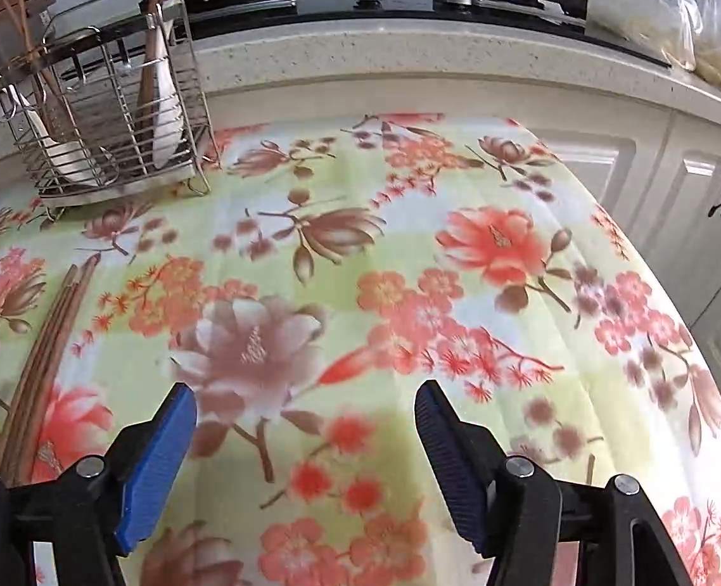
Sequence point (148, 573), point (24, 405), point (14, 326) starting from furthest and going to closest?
point (14, 326) > point (24, 405) > point (148, 573)

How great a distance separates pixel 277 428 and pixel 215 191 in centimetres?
19.9

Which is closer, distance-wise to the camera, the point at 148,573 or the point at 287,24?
the point at 148,573

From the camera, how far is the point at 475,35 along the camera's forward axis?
0.278 metres

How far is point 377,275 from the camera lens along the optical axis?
220 mm

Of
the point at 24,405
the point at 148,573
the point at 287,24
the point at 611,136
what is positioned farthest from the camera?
the point at 611,136

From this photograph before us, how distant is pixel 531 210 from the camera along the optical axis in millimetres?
266

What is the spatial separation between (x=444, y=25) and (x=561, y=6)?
0.348m

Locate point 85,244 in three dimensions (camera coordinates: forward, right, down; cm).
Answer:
(24.4, -21.0, -3.8)

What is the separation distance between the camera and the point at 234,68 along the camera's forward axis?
27.1 centimetres

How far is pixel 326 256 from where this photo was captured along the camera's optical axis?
231mm

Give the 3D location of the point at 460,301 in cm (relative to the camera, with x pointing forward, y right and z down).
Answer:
(20.8, 5.4, 0.4)

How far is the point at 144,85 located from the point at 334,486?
0.939 feet

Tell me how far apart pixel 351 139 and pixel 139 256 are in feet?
0.683

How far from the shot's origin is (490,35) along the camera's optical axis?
0.921ft

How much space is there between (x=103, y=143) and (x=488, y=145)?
329mm

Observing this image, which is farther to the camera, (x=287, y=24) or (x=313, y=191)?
(x=287, y=24)

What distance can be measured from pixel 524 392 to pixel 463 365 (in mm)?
33

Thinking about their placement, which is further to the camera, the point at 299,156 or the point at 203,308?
the point at 299,156

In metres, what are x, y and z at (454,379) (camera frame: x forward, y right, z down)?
(0.177, 0.045, 0.040)

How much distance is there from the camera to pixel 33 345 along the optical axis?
7.02 inches

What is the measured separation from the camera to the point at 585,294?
21.2 cm

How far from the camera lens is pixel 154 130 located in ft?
0.778
